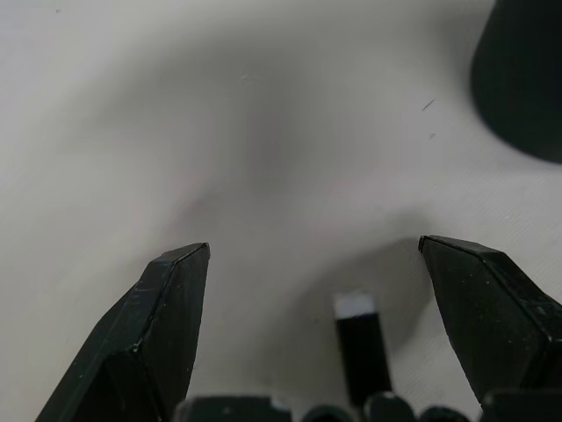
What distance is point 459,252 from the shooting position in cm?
8.3

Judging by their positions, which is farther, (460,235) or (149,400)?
(460,235)

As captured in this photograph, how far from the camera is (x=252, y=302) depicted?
108mm

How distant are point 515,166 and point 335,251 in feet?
0.216

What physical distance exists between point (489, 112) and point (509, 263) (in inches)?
2.62

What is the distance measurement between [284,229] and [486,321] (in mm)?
61

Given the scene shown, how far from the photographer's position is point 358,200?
0.112 metres

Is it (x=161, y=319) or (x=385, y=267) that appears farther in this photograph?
(x=385, y=267)

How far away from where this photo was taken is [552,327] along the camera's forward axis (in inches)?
2.33

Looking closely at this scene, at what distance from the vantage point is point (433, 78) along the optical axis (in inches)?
4.86

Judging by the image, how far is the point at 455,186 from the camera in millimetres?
112

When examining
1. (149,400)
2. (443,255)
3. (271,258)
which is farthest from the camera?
(271,258)

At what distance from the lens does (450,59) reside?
0.407 ft

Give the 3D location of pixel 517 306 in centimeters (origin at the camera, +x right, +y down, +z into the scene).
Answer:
(4.5, 1.8, 6.5)

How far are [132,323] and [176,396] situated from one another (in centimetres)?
2.0

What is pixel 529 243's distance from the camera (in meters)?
0.105

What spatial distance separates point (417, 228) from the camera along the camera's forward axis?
0.108m

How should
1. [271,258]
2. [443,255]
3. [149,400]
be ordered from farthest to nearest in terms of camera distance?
[271,258] → [443,255] → [149,400]

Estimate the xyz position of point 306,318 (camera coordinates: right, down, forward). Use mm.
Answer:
(8, 32, 104)

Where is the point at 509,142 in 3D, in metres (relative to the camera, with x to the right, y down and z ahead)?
(0.077, -0.024, 0.114)

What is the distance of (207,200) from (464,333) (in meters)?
0.086
